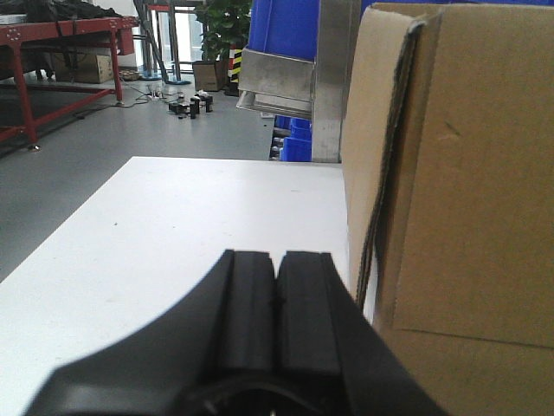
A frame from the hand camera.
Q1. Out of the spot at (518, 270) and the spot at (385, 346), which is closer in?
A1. The spot at (385, 346).

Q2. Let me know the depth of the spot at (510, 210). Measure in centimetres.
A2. 17.2 centimetres.

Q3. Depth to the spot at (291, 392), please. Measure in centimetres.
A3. 7.2 centimetres.

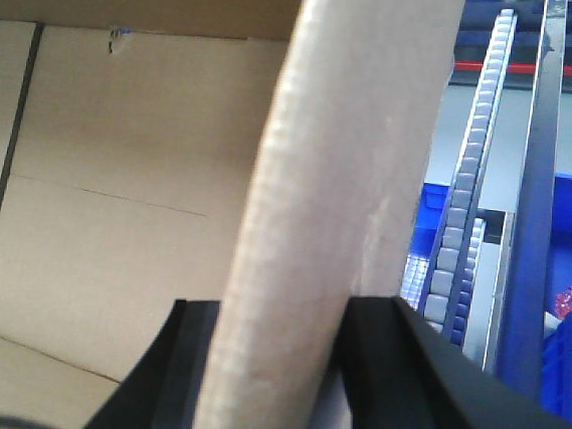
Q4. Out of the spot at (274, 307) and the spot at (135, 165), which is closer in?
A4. The spot at (274, 307).

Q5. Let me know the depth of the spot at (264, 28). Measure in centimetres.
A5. 32.0 centimetres.

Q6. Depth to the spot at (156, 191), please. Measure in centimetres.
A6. 36.0 centimetres.

